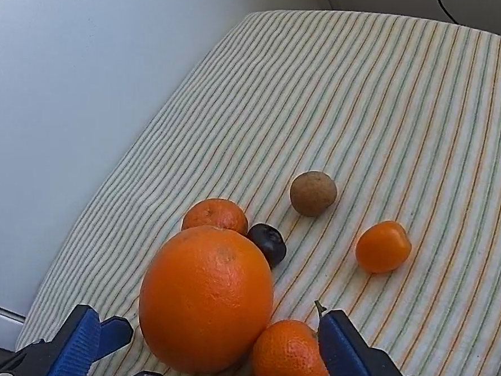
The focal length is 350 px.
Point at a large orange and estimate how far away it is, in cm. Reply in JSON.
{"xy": [207, 284], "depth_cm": 14.1}
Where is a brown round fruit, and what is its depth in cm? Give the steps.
Position in the image: (313, 190)
Edges: (297, 176), (326, 208)
Apparent size = √((326 − 297)² + (208 − 176)²) = 43 px
True size ≈ 2.4 cm
Depth = focal length × true size / apparent size = 350 × 2.4 / 43 = 19.5 cm
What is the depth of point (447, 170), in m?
0.154
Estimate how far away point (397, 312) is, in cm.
14.1
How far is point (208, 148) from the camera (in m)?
0.268
